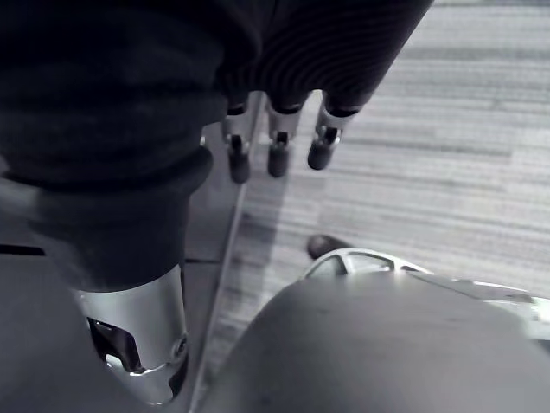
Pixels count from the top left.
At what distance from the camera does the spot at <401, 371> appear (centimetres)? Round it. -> 9 centimetres.
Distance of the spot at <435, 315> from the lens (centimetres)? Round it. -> 9 centimetres.
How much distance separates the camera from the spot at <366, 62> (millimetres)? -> 83 millimetres.
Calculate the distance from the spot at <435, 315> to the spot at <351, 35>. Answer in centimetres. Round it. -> 10 centimetres.
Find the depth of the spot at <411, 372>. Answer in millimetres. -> 89 millimetres.
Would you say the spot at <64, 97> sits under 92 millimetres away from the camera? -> Yes.
